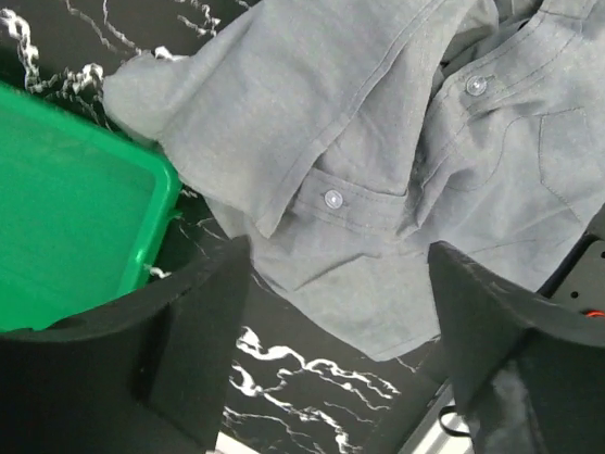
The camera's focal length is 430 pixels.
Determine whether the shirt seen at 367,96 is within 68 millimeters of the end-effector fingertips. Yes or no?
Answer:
No.
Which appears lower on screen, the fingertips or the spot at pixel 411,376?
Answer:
The spot at pixel 411,376.
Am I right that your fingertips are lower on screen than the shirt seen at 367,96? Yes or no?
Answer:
Yes.
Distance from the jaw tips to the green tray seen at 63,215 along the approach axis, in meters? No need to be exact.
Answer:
0.14 meters.
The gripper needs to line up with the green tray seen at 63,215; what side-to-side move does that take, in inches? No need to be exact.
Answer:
Left by 10 inches.
